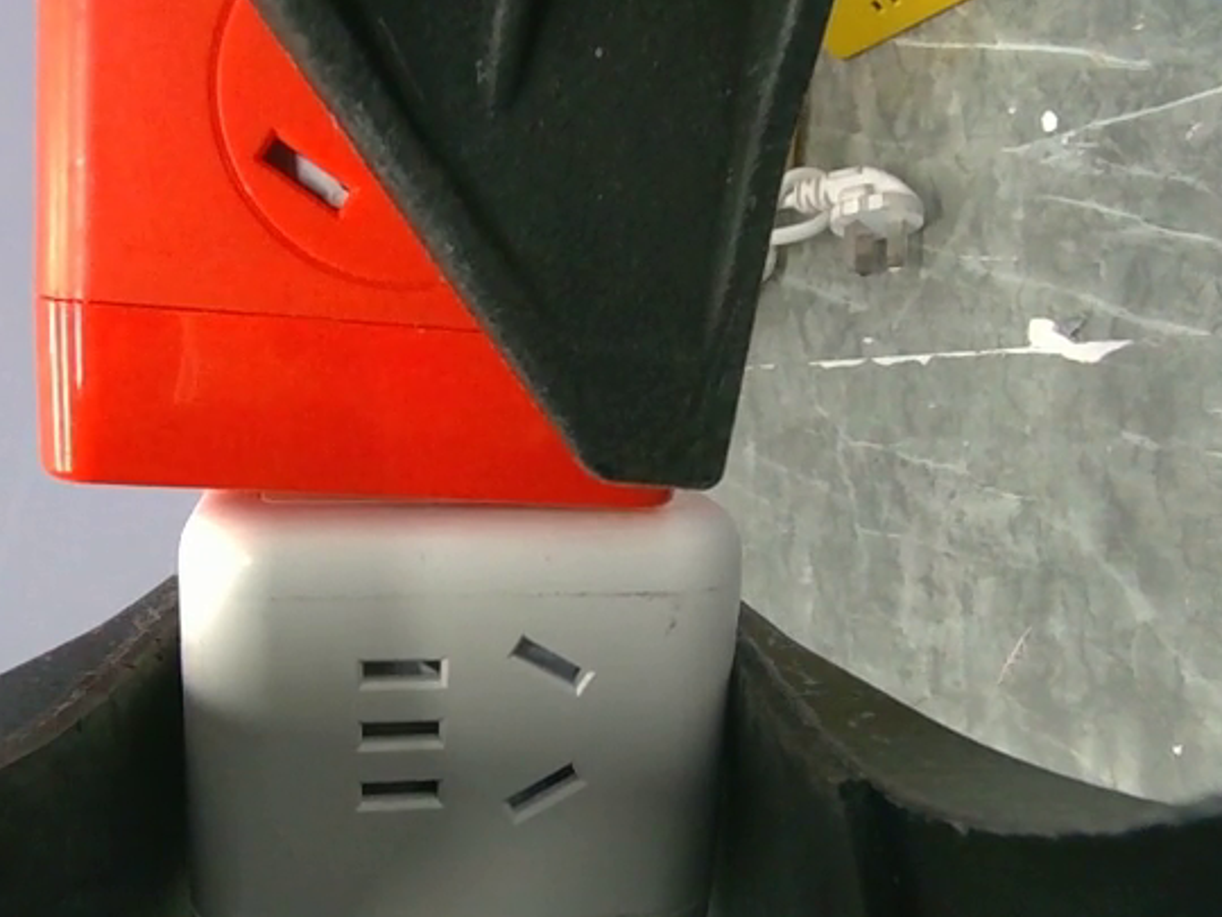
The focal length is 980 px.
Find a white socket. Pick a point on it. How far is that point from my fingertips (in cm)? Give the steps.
Where the fingertips would meet: pixel (464, 583), depth ≈ 14.9 cm
White socket: pixel (455, 664), depth ≈ 9.4 cm
Ahead = object depth − fingertip depth = 9.4 − 14.9 = -5.5 cm
Right of the fingertips ≈ 0.1 cm
Down from the fingertips ≈ 0.1 cm
Straight-line distance = √(ahead² + right² + down²) = √((-5.5)² + 0.1² + 0.1²) = 5.5 cm
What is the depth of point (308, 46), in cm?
6.8
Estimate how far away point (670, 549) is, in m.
0.096
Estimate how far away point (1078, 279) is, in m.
0.327
